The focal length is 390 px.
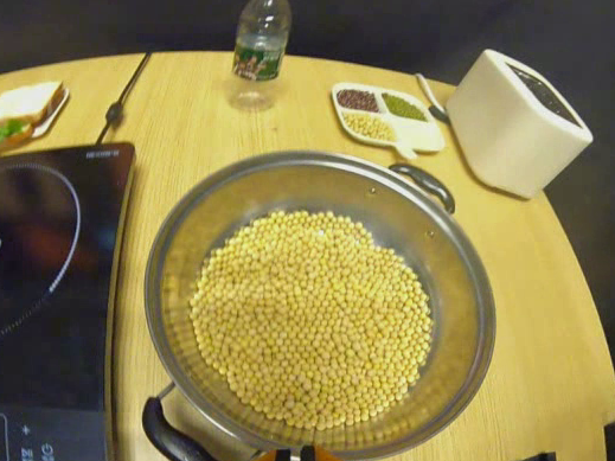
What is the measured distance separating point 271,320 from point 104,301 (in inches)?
5.32

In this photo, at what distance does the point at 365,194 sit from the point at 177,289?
20.4cm

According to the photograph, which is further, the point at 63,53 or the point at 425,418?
the point at 63,53

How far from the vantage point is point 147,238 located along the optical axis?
0.34 meters

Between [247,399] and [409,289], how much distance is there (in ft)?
0.62

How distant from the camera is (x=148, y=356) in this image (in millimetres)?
262

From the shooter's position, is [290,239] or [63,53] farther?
[63,53]

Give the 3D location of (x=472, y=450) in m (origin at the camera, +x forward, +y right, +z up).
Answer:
(0.261, 0.156, -0.218)

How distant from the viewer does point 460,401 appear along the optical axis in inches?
8.89

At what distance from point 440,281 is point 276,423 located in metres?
0.21

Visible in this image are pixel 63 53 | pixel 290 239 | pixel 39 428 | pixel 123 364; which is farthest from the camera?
pixel 63 53

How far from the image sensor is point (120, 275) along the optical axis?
304 millimetres

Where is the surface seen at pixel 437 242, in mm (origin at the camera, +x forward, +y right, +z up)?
(342, 124, -10)

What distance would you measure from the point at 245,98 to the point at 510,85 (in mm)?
382

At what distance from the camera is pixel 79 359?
21.0cm

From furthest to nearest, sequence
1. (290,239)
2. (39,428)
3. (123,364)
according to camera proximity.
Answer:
(290,239)
(123,364)
(39,428)

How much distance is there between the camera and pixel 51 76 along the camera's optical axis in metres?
0.53

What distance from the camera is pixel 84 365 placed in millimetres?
209

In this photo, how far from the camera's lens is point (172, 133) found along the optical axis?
0.44 metres

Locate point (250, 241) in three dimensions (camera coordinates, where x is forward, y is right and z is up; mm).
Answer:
(340, -52, -11)

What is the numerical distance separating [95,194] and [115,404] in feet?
0.69

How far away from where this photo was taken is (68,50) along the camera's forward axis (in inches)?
22.68
